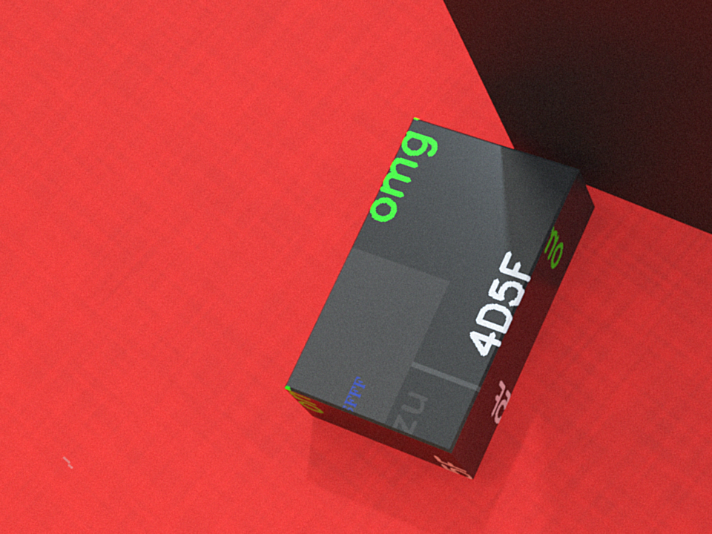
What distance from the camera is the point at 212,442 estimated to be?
0.604 m

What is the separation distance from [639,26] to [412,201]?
13.1 cm

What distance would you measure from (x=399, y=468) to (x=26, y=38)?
0.220 m

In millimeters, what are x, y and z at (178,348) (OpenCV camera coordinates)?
(-58, 27, 620)

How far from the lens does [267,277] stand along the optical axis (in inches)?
24.44

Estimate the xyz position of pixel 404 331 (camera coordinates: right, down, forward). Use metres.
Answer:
(0.015, 0.019, 0.567)

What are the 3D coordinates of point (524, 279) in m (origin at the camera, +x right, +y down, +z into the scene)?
(0.050, 0.004, 0.562)

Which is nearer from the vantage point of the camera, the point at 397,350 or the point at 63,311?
the point at 397,350

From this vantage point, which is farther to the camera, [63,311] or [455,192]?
[63,311]

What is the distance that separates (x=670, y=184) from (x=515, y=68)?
0.061 meters

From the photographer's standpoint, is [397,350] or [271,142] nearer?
[397,350]

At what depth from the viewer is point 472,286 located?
56.6 centimetres

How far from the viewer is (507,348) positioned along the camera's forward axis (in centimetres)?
56.4

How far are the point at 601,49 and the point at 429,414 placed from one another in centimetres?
12.4

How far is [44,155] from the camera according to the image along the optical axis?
663 millimetres

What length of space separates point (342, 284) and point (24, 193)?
0.463ft

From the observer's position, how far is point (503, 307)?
56.1cm

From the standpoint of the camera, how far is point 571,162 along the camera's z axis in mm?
588

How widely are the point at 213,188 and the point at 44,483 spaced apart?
113 mm

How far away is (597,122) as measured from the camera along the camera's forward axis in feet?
1.786

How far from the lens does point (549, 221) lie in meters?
0.567
